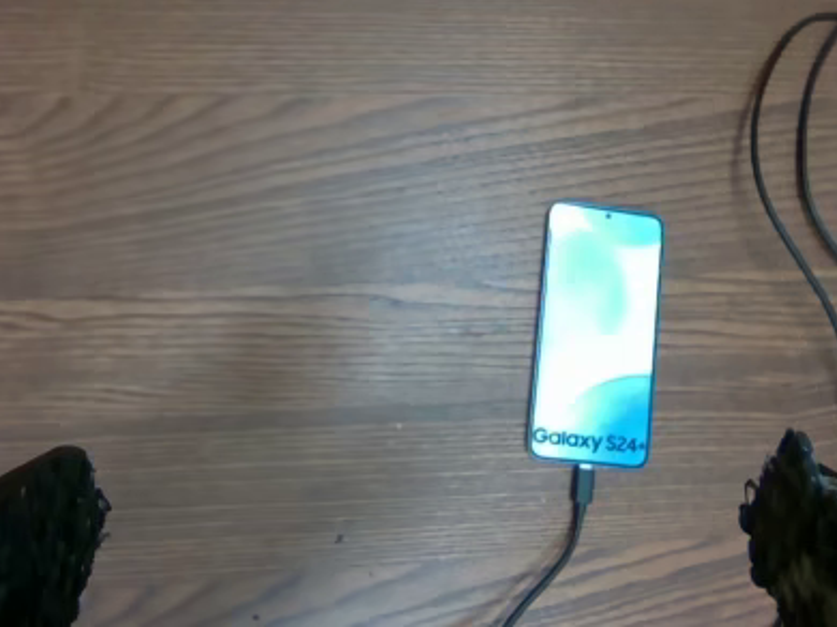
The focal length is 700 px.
If this photo were printed as a transparency, would the phone appear on the right or left when viewed face-down? Answer: left
To get the phone out of the picture by the longest sideways route, do I slide it right or left? Answer: left
